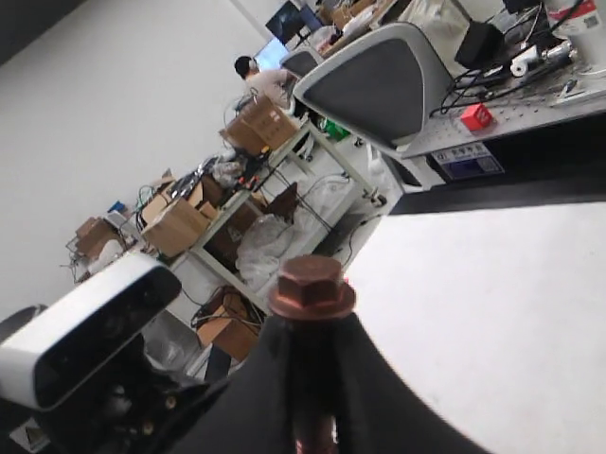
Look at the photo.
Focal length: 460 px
Between the copper-coloured bolt @ (x=312, y=290) and the box @ (x=177, y=227), the one more in the foreground is the copper-coloured bolt.
The box @ (x=177, y=227) has a width of 23.8cm.
The real-world width of the copper-coloured bolt @ (x=312, y=290) is close to 1.7cm.
